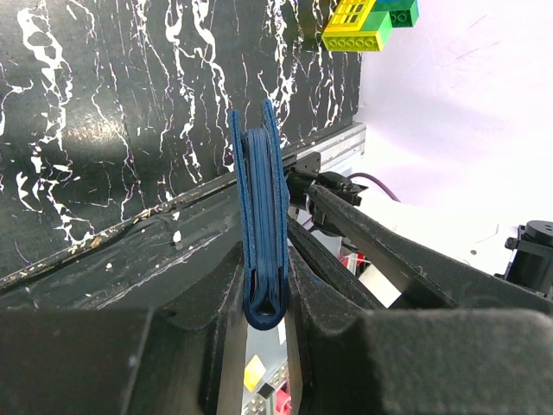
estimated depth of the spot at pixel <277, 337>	744 mm
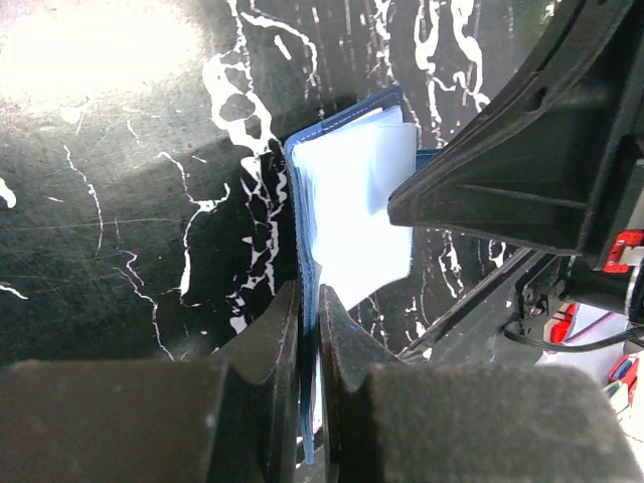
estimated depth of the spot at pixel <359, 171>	184 mm
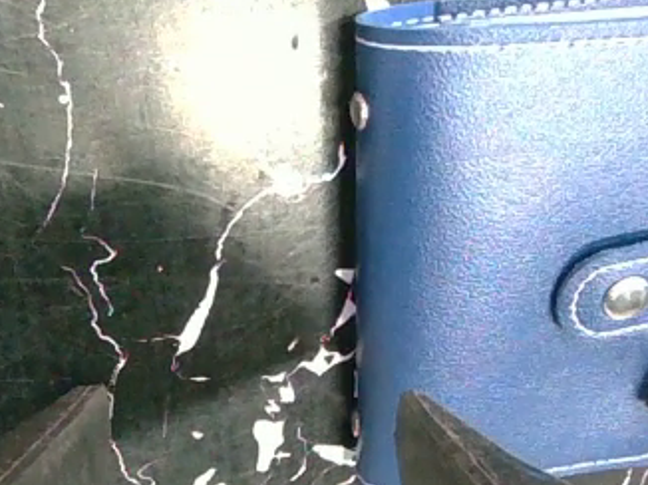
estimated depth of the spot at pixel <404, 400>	142 mm
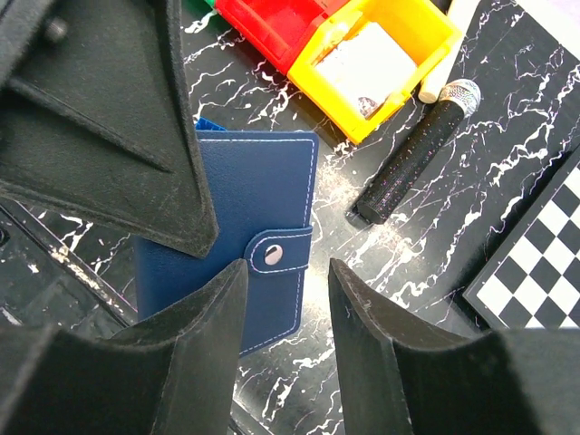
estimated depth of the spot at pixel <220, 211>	136 mm
